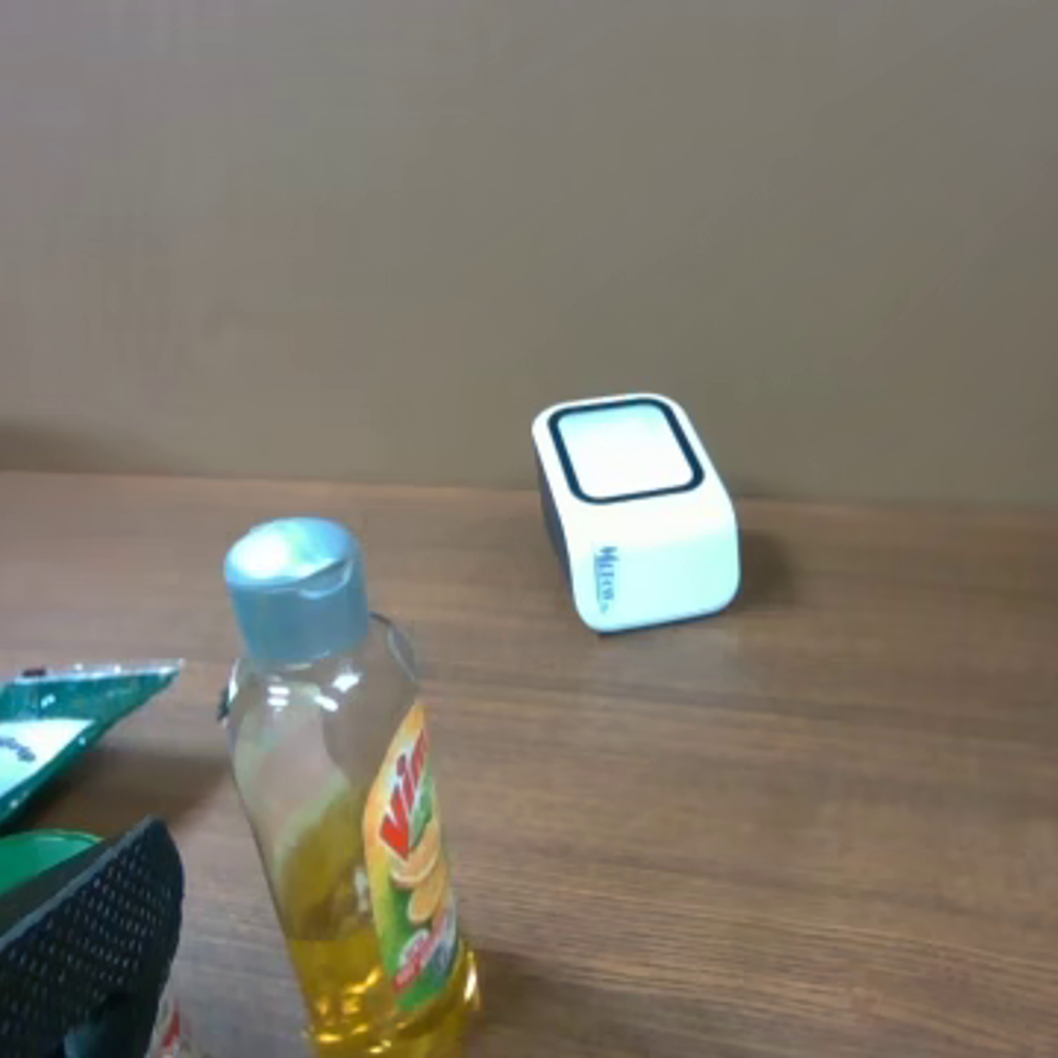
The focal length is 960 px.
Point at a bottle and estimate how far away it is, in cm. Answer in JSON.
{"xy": [327, 718], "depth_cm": 22.6}
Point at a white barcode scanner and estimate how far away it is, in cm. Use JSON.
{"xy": [639, 509], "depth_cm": 48.3}
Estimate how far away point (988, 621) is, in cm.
48.7
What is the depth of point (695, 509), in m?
0.486
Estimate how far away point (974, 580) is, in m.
0.525
